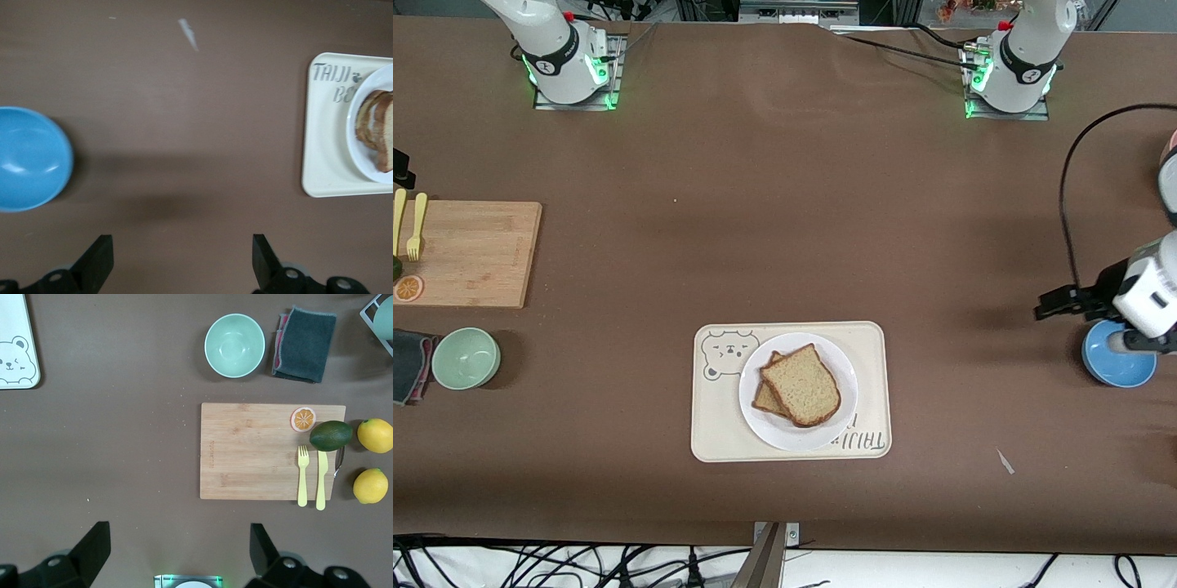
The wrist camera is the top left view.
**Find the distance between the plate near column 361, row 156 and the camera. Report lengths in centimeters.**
About 46.4 centimeters

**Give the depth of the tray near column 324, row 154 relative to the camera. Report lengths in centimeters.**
About 44.8 centimeters

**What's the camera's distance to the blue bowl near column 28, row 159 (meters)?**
About 0.339 meters

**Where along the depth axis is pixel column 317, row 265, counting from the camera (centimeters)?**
About 47.2 centimeters

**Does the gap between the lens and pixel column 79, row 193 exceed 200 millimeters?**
Yes

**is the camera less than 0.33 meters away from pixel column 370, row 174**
No

